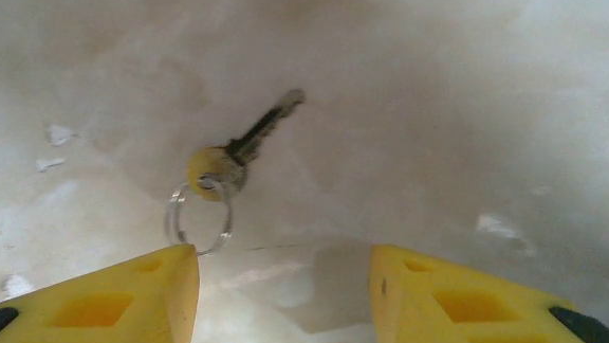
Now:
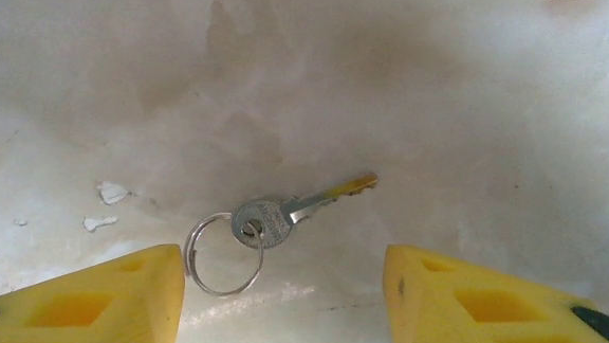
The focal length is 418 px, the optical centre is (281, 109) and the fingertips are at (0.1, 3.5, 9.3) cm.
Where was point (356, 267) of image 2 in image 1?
[279, 208]
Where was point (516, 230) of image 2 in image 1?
[434, 172]
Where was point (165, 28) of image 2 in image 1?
out of view
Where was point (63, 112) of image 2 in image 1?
[15, 59]
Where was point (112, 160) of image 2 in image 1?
[58, 104]
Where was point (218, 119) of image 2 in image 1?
[150, 63]
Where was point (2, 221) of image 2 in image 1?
out of view
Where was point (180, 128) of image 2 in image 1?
[117, 73]
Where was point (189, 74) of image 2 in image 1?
[123, 21]
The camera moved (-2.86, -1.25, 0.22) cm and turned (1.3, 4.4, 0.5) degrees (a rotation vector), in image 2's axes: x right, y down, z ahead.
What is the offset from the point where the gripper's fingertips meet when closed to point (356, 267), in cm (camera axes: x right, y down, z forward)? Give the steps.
Same point in image 1: (279, 208)
Lens distortion: small
Corrected for the turn = (279, 208) rotated by (-1.3, -4.4, -0.5) degrees = (248, 219)
Shift in x = 248 - 356 = -108 px
Pixels from centre = 248 - 281 = -33 px
Depth = (focal length · move right - pixels from centre · move ahead) / shift = (418 · (-2.86) - (-33) · 0.22) / (-108) = (-1195.48 - (-7.26)) / (-108) = -1188.22 / (-108) = 11.0 cm
Right of the camera = (x - centre x) · depth / focal length = (356 - 281) · 11.0 / 418 = 2.0 cm
Down from the camera = (y - centre y) · depth / focal length = (267 - 109) · 11.0 / 418 = 4.2 cm
Offset = (right, down, depth) - fingertips = (2.0, 4.2, 11.0) - (0.1, 3.5, 9.3) = (1.9, 0.7, 1.7) cm
Between the fingers? maybe
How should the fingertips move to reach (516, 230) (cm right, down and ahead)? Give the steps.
Same point in image 1: (434, 172)
Lens distortion: small
Corrected for the turn = (434, 172) rotated by (-1.3, -4.4, -0.5) degrees = (400, 179)
Shift in x = 400 - 516 = -116 px
Pixels from centre = 400 - 281 = 119 px
Depth = (focal length · move right - pixels from centre · move ahead) / shift = (418 · (-2.86) - 119 · 0.22) / (-116) = (-1195.48 - 26.18) / (-116) = -1221.66 / (-116) = 10.5 cm
Right of the camera = (x - centre x) · depth / focal length = (516 - 281) · 10.5 / 418 = 5.9 cm
Down from the camera = (y - centre y) · depth / focal length = (230 - 109) · 10.5 / 418 = 3.0 cm
Offset = (right, down, depth) - fingertips = (5.9, 3.0, 10.5) - (0.1, 3.5, 9.3) = (5.8, -0.5, 1.2) cm
Between the fingers? no
